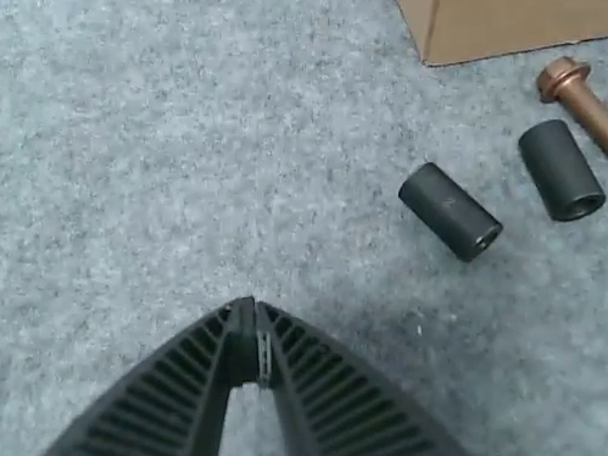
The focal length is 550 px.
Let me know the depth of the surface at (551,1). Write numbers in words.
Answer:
twenty-one centimetres
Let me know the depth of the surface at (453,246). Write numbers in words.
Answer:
nineteen centimetres
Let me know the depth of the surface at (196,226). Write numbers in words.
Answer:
twenty-one centimetres
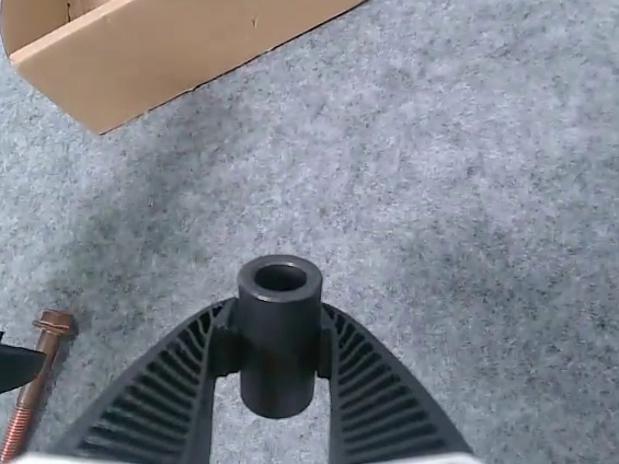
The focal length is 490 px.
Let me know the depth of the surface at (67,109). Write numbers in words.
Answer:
twenty-eight centimetres
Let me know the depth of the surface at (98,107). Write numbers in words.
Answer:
twenty-eight centimetres
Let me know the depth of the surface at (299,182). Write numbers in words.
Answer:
twenty-five centimetres
